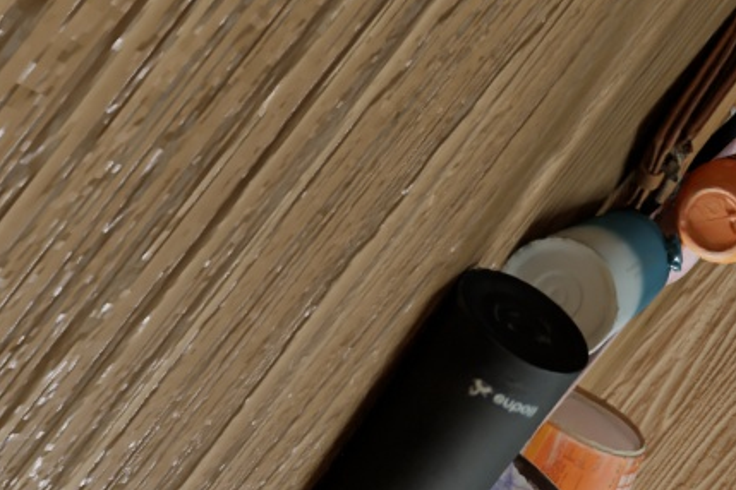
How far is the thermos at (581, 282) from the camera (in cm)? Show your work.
Edges: (644, 214), (557, 306)
Physical span parallel to the image plane ≈ 7.1 cm
Apparent span = sqrt((644 - 557)^2 + (306 - 214)^2) = 127 px
Focal length ≈ 1570 px
Distance from the camera = focal length * physical span / apparent span = 1570 * 7.1 / 127 = 87.8 cm
